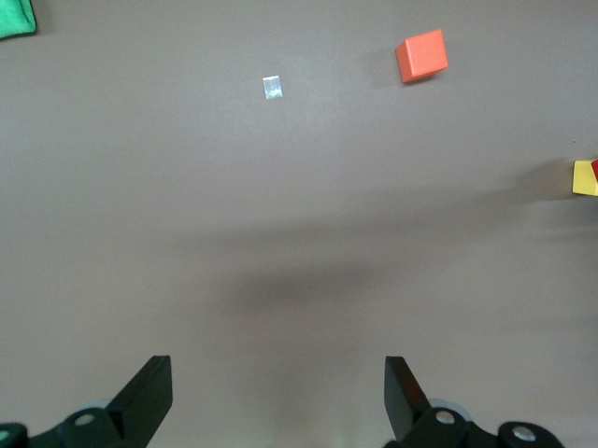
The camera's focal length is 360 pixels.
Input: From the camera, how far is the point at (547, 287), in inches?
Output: About 23.5 in
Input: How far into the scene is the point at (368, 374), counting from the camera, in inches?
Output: About 24.7 in
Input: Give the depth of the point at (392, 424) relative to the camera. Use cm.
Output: About 13.8 cm
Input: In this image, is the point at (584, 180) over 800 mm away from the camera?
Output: No
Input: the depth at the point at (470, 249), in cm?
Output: About 58.3 cm
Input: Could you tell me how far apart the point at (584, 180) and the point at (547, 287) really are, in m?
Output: About 0.180 m
